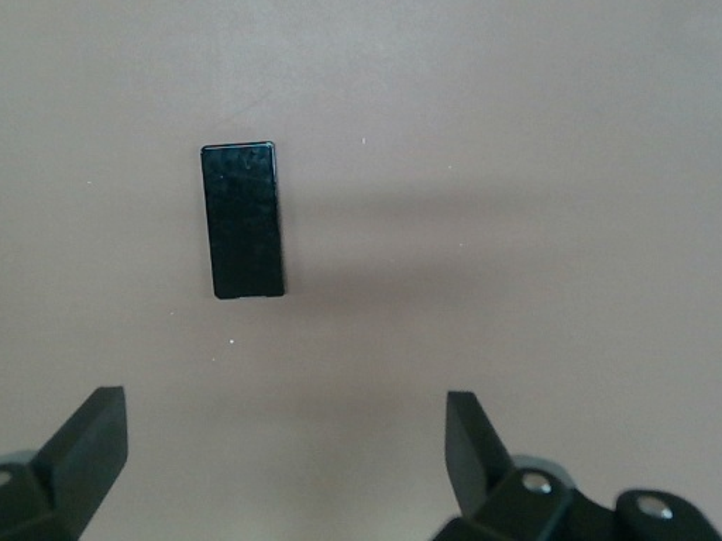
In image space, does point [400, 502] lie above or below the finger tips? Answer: below
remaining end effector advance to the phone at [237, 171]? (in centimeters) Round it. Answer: 39
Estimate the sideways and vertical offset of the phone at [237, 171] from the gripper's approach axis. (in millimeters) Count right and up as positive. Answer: [-75, 49]
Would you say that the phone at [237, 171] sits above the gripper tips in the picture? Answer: yes
